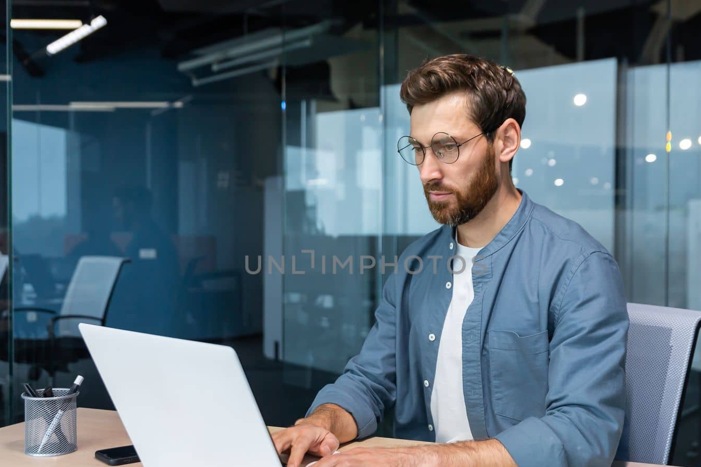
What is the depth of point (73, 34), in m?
4.051
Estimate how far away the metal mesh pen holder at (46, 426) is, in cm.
142.0
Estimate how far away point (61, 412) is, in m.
1.420
